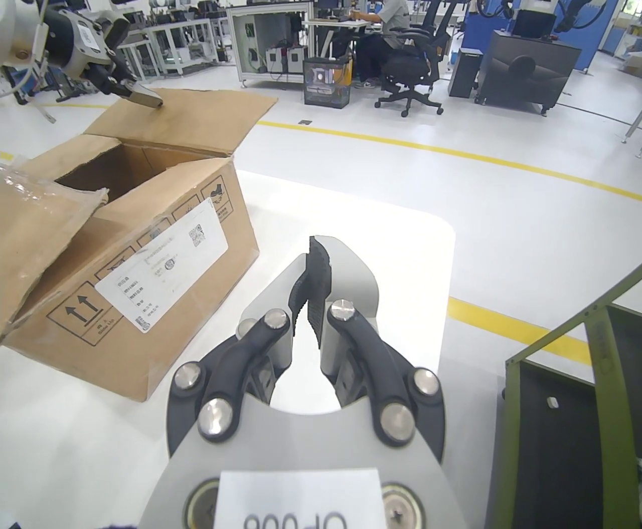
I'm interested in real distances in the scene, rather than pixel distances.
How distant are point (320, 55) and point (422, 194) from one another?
2278 mm

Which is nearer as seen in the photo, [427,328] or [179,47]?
[427,328]

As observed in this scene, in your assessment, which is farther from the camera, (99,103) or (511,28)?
(99,103)

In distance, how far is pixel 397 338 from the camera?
0.925 feet

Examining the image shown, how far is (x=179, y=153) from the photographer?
27.8cm

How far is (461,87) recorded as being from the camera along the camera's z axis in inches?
99.52

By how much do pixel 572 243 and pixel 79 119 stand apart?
4.974 m

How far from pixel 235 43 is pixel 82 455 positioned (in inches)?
158.51

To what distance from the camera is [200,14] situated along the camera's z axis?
12.324ft

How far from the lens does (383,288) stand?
12.97 inches

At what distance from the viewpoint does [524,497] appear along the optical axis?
1.574 ft

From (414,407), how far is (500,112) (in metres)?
3.315

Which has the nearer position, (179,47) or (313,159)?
(313,159)

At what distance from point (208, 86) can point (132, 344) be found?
4.290m

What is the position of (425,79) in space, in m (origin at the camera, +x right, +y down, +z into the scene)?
(1.082, -1.691, 2.189)

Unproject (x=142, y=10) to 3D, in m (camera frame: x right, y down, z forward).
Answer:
(-2.763, -4.028, 3.502)

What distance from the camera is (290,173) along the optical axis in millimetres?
1709

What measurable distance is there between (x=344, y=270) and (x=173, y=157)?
286 millimetres

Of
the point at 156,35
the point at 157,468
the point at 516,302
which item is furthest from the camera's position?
the point at 156,35

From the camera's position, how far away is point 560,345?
831 millimetres

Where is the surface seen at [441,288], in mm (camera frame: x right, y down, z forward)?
(173, 44, 318)

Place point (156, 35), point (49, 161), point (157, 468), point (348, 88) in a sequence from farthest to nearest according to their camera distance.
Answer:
point (156, 35), point (348, 88), point (49, 161), point (157, 468)

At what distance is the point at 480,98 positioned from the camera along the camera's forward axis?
7.832 feet
